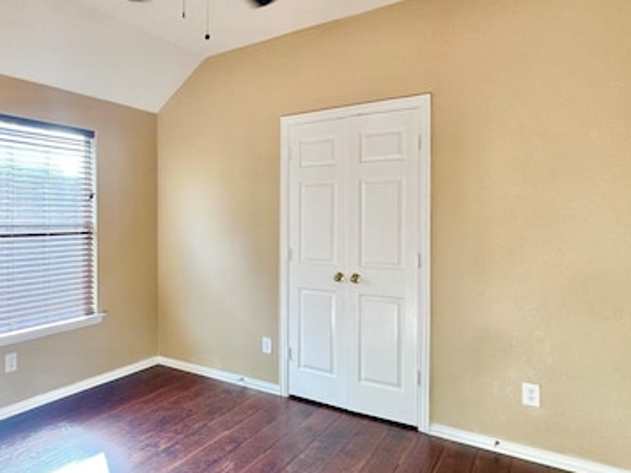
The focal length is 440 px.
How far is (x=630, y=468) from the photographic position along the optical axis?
2.68m

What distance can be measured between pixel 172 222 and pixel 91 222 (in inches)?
30.5

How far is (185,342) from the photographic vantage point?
3.96m

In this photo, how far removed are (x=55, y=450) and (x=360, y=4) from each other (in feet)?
11.3

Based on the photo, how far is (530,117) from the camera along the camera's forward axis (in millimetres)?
2785

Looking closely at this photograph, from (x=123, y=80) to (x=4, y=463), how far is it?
2852 millimetres

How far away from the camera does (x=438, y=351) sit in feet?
10.0

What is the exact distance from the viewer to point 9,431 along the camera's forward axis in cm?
259

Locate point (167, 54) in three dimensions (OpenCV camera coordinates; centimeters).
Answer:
(-125, -153, 348)

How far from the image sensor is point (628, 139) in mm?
2602

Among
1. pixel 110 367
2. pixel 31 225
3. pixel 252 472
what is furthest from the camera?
pixel 110 367

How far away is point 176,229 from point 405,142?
2147mm

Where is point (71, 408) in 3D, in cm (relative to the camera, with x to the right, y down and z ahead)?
(-180, 127, 300)

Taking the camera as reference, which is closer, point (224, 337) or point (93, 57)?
point (93, 57)

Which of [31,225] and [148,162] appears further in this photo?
[148,162]

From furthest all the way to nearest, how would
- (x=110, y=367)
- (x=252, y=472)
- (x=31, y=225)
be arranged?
(x=110, y=367), (x=31, y=225), (x=252, y=472)

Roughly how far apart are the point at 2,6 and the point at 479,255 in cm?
327

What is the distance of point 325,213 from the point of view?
3349 mm

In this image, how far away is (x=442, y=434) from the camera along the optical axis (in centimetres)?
305

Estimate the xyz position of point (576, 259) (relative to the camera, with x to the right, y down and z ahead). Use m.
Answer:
(1.34, 0.12, 2.72)

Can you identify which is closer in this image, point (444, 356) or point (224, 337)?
point (444, 356)

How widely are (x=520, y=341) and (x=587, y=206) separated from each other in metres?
0.82

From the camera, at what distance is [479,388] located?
2958 mm
